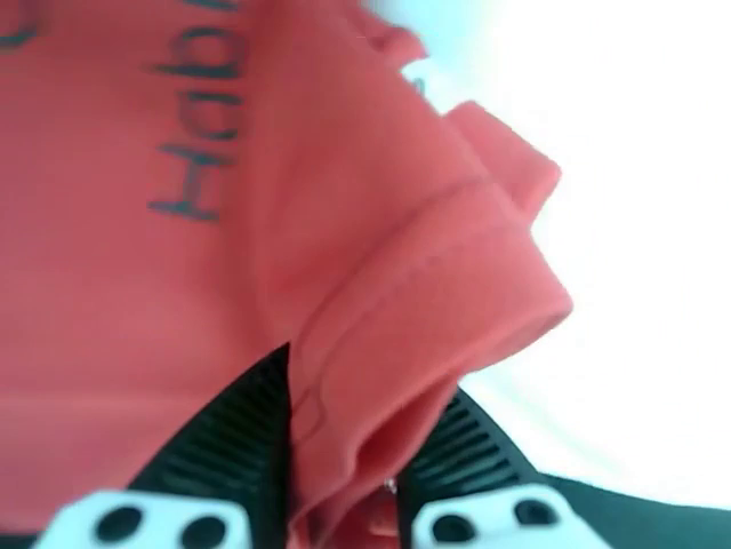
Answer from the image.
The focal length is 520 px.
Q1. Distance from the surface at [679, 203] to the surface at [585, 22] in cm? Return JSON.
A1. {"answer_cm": 5.4}

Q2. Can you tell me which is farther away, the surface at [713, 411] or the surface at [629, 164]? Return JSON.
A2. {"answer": "surface at [713, 411]"}

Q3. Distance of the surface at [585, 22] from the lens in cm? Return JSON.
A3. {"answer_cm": 12.6}

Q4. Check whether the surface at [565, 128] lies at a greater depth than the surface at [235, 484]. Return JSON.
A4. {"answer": true}

